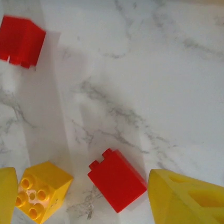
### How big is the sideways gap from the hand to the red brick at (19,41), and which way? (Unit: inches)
Left: 2.3in.

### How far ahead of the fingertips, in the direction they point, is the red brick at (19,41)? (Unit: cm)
Roughly 12.6cm.

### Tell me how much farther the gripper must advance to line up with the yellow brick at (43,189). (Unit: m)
Roughly 0.044m.

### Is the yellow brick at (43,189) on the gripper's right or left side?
Left.

